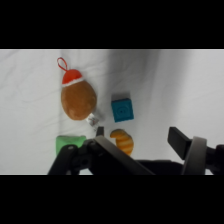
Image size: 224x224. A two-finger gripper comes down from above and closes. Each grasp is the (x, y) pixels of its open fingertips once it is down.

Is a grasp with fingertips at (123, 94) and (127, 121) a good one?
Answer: Yes

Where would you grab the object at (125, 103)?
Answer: [[109, 112], [134, 106]]

